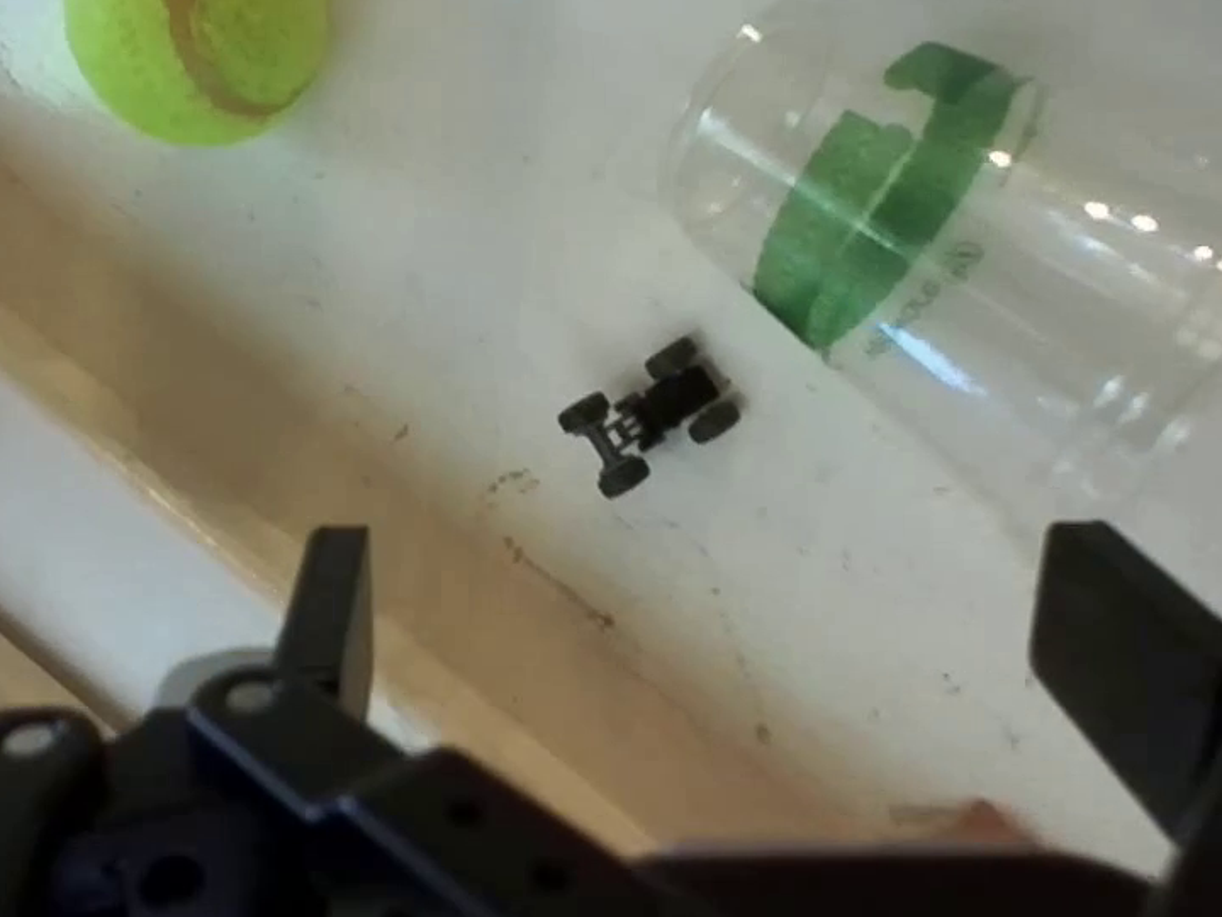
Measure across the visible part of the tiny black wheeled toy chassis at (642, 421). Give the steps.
True size: about 3.6 cm
Edges: (595, 451), (720, 373)
Size in pixels = sqrt((720 - 595)^2 + (451 - 373)^2) = 147 px
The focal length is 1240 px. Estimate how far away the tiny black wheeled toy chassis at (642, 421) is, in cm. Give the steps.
Depth = focal length * true size / size in pixels = 1240 * 3.6 / 147 = 30.4 cm
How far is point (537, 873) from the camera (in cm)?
8.6
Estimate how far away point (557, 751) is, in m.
0.347
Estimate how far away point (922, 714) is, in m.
0.308
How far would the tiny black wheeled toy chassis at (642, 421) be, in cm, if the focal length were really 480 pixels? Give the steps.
Depth = focal length * true size / size in pixels = 480 * 3.6 / 147 = 11.8 cm
